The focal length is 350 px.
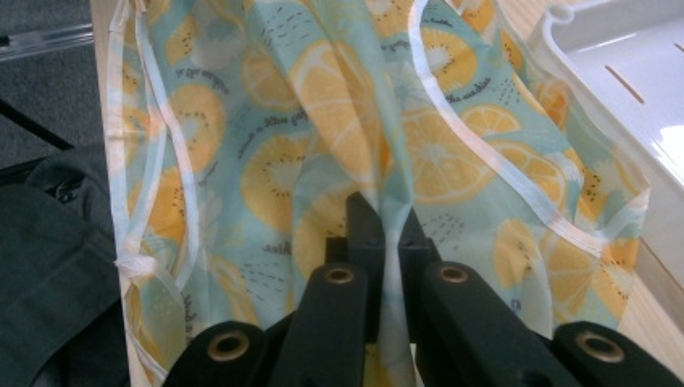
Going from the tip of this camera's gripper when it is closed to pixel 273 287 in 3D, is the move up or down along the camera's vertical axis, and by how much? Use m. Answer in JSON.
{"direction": "down", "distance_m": 0.027}

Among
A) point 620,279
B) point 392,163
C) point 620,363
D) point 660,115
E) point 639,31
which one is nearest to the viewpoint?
point 620,363

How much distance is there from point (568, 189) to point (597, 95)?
5.9cm

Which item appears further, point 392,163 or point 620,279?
point 620,279

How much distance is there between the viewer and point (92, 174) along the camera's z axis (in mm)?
252

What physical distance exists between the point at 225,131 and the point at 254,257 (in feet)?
0.230

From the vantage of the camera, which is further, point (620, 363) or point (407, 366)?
point (407, 366)

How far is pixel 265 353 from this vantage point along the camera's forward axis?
0.055m

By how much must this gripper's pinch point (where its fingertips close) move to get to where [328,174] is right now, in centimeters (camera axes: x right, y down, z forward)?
(-1.3, -1.3, 0.3)

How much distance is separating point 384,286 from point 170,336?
0.292ft

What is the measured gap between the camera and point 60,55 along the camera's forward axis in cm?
99.8

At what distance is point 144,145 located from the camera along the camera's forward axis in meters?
0.178

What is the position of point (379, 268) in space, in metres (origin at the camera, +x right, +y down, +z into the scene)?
(0.009, 0.017, 0.078)

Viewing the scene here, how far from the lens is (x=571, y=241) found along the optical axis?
0.454 ft

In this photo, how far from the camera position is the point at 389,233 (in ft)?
0.279

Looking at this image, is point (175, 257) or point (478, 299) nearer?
point (478, 299)

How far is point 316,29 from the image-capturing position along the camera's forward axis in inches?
5.13

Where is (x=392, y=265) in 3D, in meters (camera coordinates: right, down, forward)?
(0.012, 0.016, 0.079)

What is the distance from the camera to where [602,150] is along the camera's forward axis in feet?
0.564

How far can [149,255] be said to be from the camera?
14.2cm

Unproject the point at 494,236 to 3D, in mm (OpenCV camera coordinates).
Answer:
(53, 15, 121)

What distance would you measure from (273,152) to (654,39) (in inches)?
10.85

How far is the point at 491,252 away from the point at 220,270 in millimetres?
99

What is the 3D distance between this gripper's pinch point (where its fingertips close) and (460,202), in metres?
0.036

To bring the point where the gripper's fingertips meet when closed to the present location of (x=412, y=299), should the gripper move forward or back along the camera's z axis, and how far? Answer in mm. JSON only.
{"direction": "back", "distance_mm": 35}

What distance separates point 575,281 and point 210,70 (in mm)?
191

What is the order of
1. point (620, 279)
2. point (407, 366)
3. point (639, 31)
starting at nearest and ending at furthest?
1. point (407, 366)
2. point (620, 279)
3. point (639, 31)
